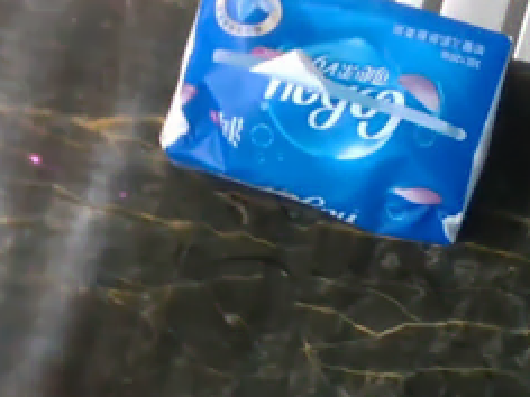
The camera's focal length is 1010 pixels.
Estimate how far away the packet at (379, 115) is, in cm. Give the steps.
Real size ~ 13.8 cm
Opposite edges: (185, 54), (487, 149)
Size in the image = sqrt((487 - 185)**2 + (149 - 54)**2) = 317 px
Depth = focal length * real size / size in the image = 1010 * 13.8 / 317 = 44.0 cm
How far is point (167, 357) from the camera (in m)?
0.49
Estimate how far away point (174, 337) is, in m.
0.49
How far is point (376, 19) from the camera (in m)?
0.45
